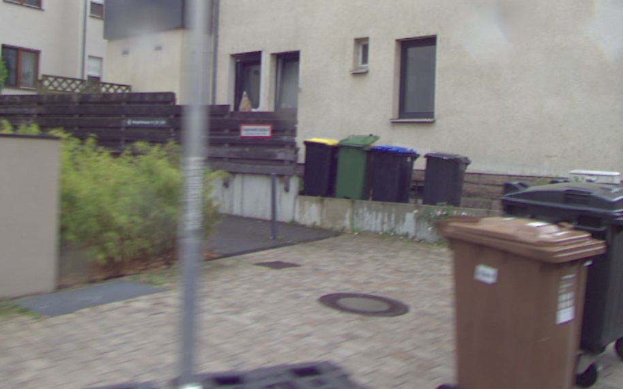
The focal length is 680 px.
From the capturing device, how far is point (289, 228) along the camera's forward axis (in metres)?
10.6

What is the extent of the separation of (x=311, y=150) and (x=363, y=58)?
9.92 ft

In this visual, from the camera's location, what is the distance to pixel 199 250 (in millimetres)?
7830

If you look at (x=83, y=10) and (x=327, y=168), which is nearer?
(x=327, y=168)

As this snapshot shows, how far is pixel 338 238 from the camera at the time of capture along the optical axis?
9.55 metres

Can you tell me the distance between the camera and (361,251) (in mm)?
8521

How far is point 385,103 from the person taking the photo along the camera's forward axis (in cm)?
1263

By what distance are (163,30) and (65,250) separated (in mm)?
10216

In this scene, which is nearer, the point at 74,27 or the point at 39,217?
the point at 39,217

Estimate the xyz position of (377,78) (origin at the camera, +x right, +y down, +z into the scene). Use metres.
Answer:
(1.21, -2.08, 12.76)

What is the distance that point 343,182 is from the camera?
430 inches

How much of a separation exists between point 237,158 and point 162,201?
4573 mm

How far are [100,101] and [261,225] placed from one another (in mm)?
4554

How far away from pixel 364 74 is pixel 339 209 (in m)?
3.27

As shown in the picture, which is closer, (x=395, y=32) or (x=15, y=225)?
(x=15, y=225)

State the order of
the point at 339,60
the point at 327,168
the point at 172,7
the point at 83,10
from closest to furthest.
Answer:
the point at 327,168 → the point at 339,60 → the point at 172,7 → the point at 83,10

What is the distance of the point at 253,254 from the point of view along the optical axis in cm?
802

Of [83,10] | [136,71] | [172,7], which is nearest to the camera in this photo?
[172,7]

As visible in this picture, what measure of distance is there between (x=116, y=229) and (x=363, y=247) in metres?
3.49

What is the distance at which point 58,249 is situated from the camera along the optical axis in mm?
6138

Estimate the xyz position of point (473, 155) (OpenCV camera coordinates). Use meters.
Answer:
(2.64, -0.63, 11.67)

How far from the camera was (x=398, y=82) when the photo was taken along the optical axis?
1261 cm

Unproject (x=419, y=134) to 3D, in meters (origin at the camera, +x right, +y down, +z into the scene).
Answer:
(1.89, -1.03, 12.25)
